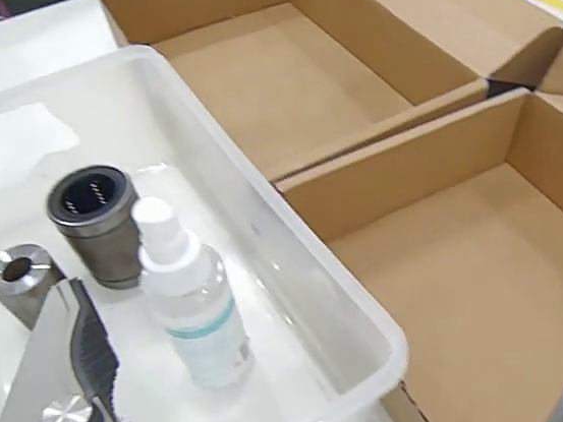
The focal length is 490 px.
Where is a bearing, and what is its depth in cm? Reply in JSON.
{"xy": [94, 221], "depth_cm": 28.3}
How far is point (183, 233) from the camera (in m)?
0.208
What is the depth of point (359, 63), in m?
0.497
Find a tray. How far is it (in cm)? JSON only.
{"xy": [333, 282], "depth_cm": 22.8}
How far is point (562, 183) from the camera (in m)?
0.370
